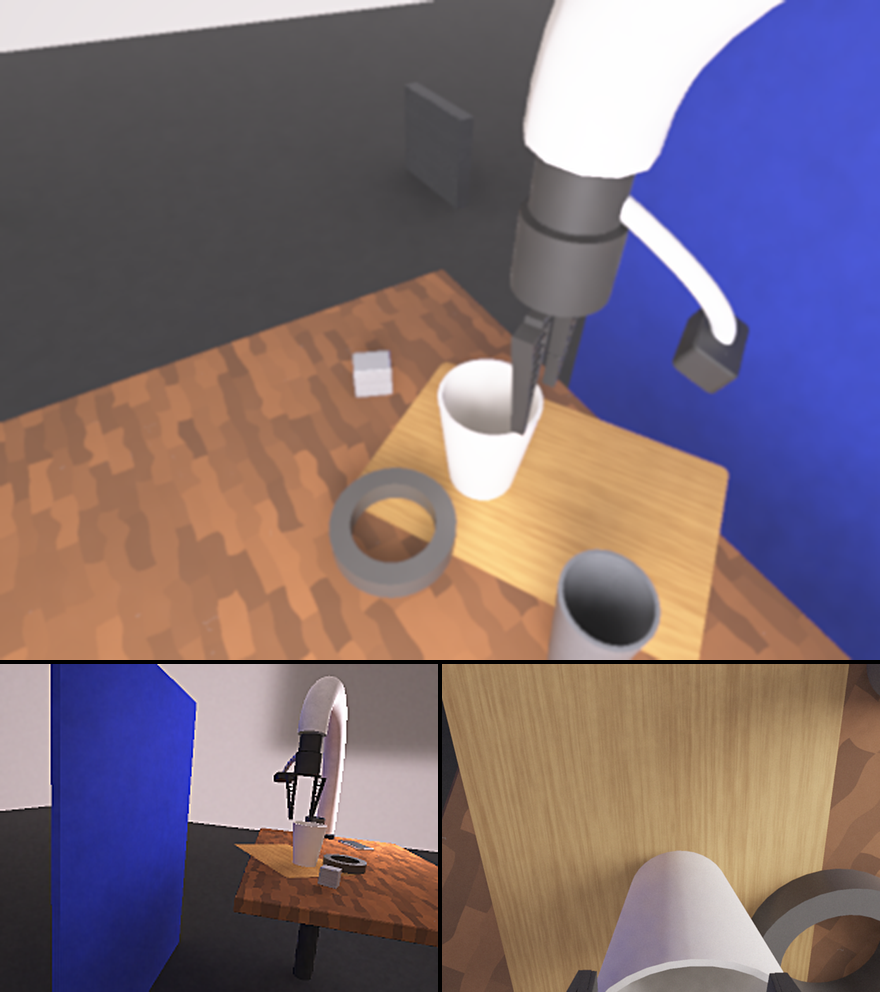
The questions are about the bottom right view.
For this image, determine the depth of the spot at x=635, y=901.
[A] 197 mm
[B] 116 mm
A
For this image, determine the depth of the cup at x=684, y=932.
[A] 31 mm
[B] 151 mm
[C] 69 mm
B
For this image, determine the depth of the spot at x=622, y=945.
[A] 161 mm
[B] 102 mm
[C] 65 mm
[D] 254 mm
A
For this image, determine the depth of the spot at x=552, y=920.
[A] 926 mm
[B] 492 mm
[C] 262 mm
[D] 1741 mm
C
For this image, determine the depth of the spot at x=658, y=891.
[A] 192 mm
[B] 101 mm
A
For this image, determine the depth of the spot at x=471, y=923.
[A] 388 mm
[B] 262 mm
B
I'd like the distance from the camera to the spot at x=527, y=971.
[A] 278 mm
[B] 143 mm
A
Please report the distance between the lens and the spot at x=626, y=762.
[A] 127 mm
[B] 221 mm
B
